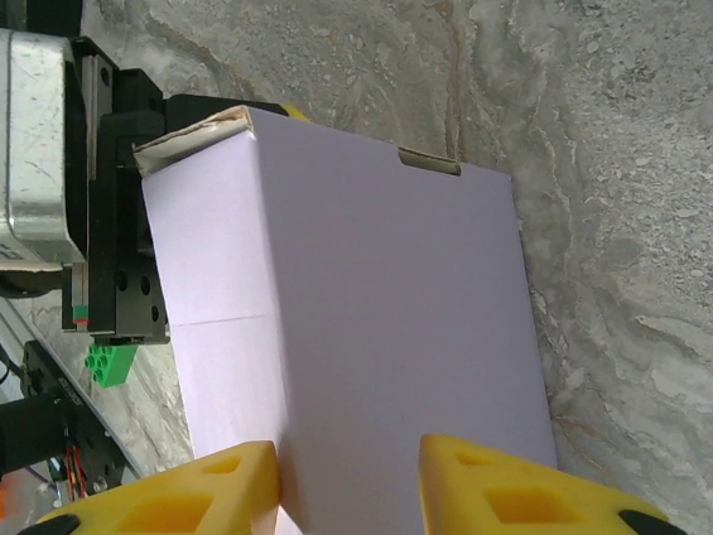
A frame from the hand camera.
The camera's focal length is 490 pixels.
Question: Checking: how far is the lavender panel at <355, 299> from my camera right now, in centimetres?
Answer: 11.2 cm

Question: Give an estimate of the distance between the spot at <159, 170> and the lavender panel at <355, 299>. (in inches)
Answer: 2.1 in

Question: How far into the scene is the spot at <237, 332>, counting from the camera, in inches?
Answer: 4.0 in

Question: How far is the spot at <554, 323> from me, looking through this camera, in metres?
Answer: 0.197 m

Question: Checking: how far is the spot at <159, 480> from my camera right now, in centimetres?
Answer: 7.3 cm

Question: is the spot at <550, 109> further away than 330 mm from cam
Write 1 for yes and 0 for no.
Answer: 0

